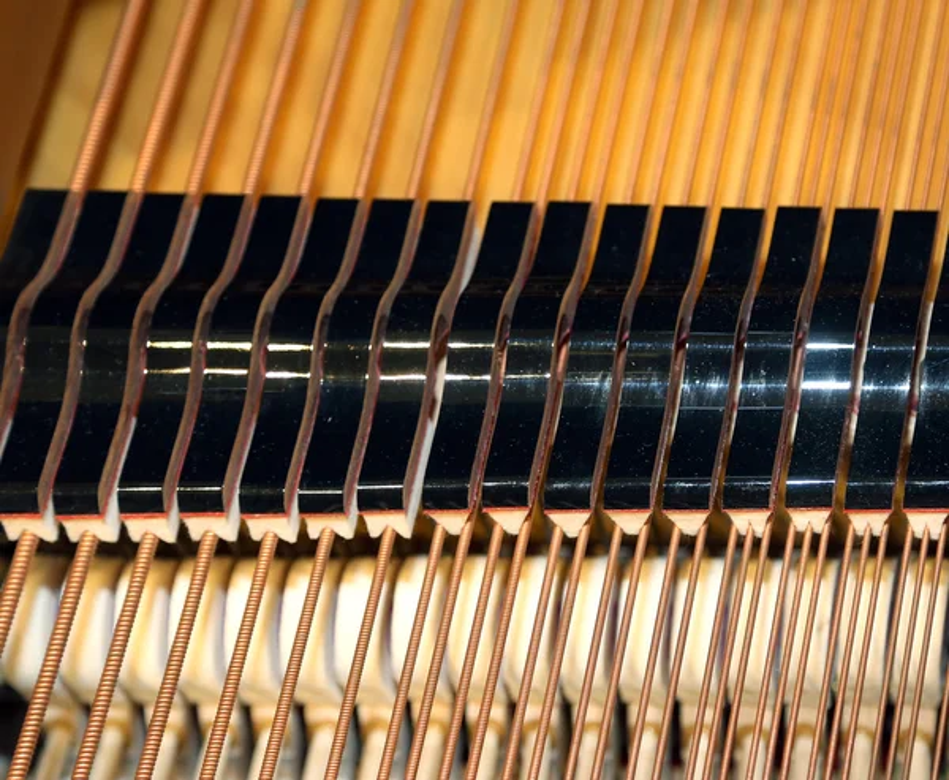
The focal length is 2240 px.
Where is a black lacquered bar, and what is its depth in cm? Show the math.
Position in the image: (231, 358)
Opposite edges: (187, 513), (276, 196)
Size in the image = √((276 − 187)² + (513 − 196)²) = 329 px
Actual size ≈ 6.5 cm
Depth = focal length × actual size / size in the image = 2240 × 6.5 / 329 = 44.3 cm
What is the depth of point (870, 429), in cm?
44.9
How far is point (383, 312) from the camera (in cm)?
44.9
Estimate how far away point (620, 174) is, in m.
0.492
